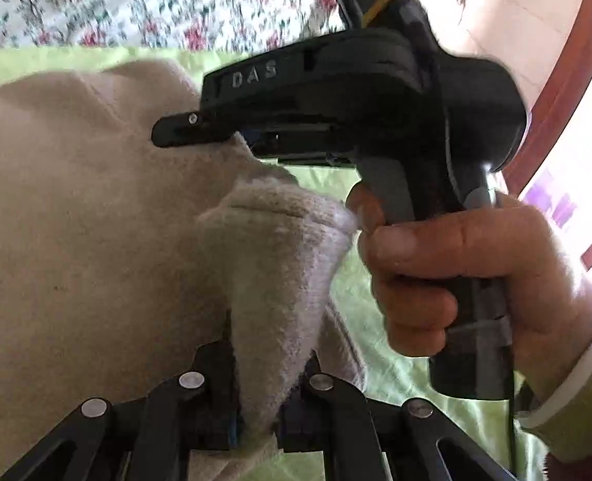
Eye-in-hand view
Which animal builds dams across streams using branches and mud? The beaver builds dams from branches and mud.
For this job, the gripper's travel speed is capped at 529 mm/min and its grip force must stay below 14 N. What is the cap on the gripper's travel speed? The travel speed is capped at 529 mm/min.
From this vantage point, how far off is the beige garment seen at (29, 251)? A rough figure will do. 11 centimetres
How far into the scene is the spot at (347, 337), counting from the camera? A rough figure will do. 17 centimetres
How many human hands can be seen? One hand
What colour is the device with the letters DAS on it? The device is black.
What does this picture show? A gripper pinches a fold of soft brownish-beige fabric lying on a pale green cloth, while a person's hand holds a dark device next to it.
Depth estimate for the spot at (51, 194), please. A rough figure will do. 13 centimetres
